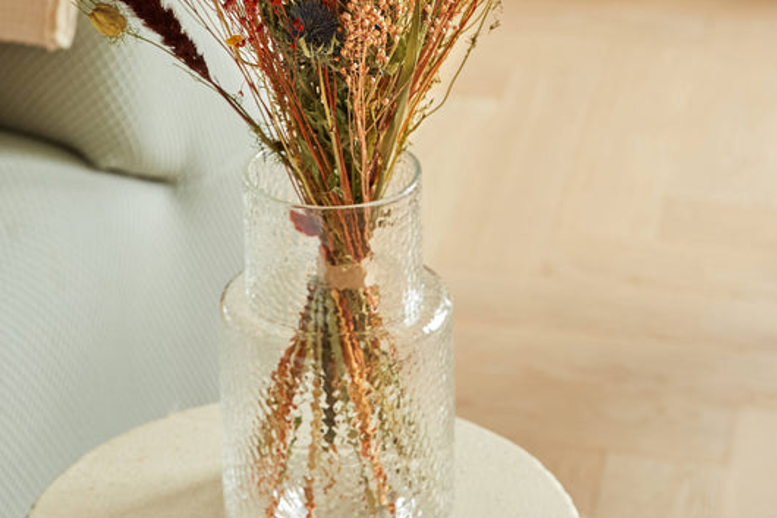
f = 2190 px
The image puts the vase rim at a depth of 1.34 m.
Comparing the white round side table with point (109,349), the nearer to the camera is the white round side table.
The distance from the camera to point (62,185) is 1.84 m.
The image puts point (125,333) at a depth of 1.83 m.
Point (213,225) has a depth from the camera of 1.94 m.
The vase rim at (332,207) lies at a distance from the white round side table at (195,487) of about 0.29 m.
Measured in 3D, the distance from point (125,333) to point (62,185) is 0.13 m.
